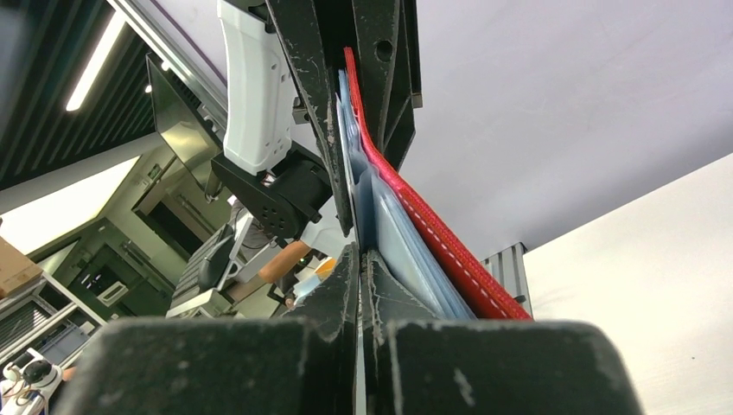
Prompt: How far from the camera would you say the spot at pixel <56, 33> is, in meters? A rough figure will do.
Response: I'd say 2.39 meters.

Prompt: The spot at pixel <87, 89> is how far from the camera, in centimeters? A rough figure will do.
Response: Somewhere near 295 centimeters.

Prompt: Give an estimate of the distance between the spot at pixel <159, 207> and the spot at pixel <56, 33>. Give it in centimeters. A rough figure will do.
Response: Roughly 251 centimeters.

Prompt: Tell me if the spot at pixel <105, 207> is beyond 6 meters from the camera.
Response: Nope.

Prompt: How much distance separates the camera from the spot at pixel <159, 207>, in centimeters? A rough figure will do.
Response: Roughly 458 centimeters from the viewpoint.

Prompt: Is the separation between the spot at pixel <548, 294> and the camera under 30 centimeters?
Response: Nope.

